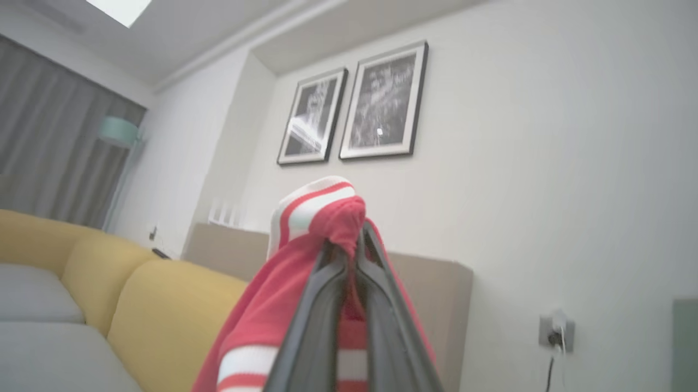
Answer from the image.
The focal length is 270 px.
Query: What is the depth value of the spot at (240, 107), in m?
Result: About 1.890 metres.
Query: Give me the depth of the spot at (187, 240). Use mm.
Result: Roughly 1517 millimetres from the viewpoint.
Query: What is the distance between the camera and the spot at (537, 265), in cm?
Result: 85.2 centimetres, roughly.
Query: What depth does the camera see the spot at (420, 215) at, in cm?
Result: Approximately 111.9 centimetres.
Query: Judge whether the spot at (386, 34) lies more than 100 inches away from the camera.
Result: nope
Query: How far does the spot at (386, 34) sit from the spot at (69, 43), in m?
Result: It's about 3.200 metres.
